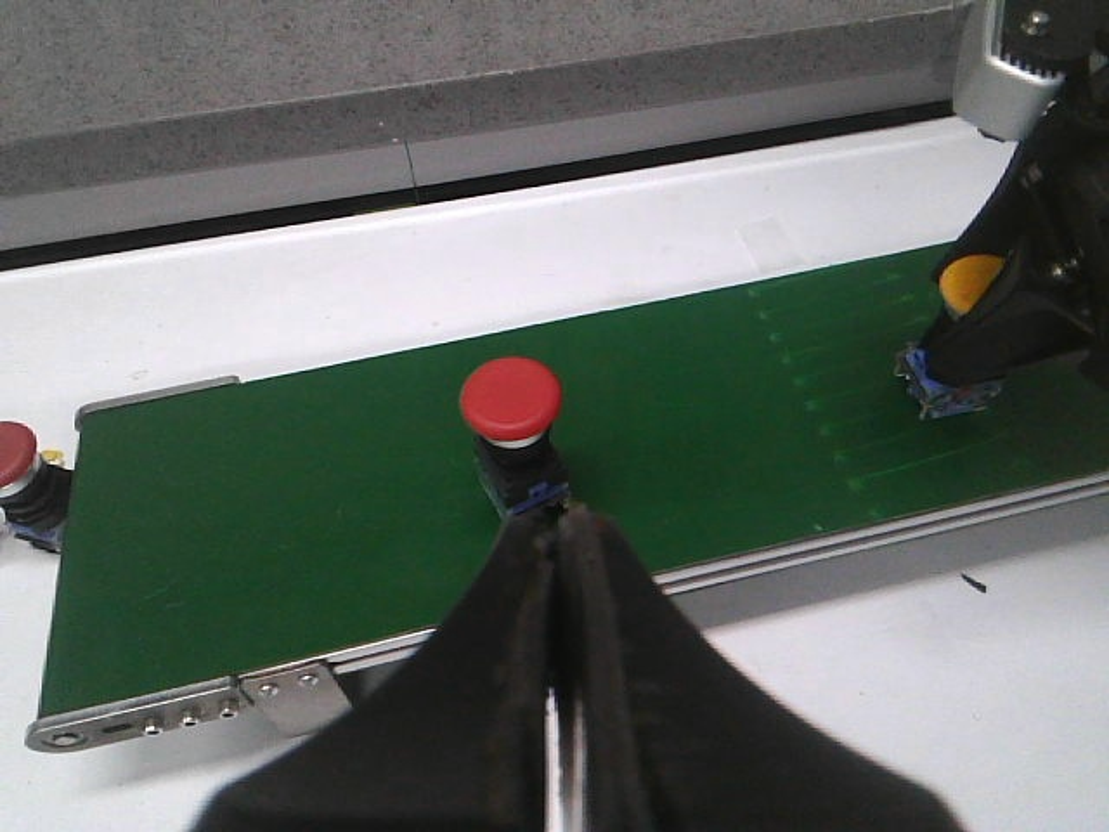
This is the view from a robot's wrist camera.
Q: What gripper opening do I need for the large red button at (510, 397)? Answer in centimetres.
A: I'd say 3.6 cm.
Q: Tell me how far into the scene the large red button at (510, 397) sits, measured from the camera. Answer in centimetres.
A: The depth is 31.0 cm.
